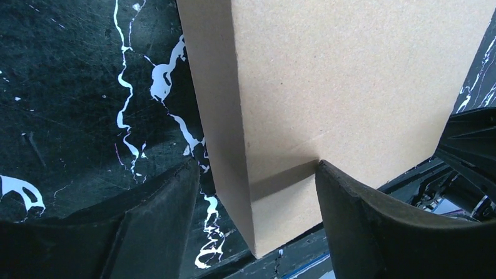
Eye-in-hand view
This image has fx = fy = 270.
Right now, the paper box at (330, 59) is 7 cm from the gripper tips.
